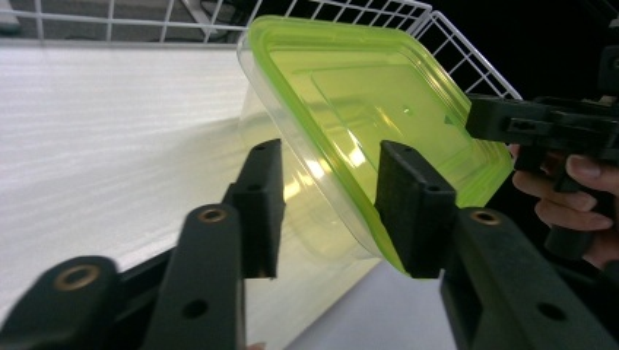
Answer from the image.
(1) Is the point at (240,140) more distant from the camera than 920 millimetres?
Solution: No
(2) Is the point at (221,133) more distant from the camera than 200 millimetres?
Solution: Yes
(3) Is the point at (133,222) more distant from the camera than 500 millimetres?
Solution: No
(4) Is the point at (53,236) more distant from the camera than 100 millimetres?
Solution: Yes
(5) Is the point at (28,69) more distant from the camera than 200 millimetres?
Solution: Yes
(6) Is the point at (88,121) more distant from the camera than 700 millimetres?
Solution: No
